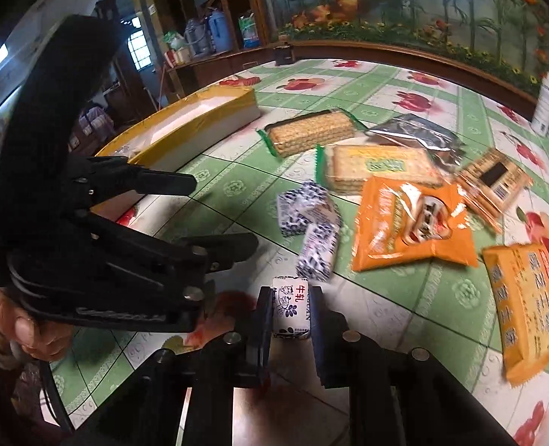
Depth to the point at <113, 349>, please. About 12.4 cm from the camera.
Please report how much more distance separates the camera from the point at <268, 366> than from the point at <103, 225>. Estimated 2.5 cm.
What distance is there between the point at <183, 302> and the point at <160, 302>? Straight line: 0.9 cm.
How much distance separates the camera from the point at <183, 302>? The camera is 7.4 cm from the point at <183, 302>.
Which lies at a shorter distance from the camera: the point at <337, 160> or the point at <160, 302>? It looks like the point at <160, 302> is nearer.
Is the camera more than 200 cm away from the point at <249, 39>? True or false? false
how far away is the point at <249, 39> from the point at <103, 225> Close to 166.2 cm.
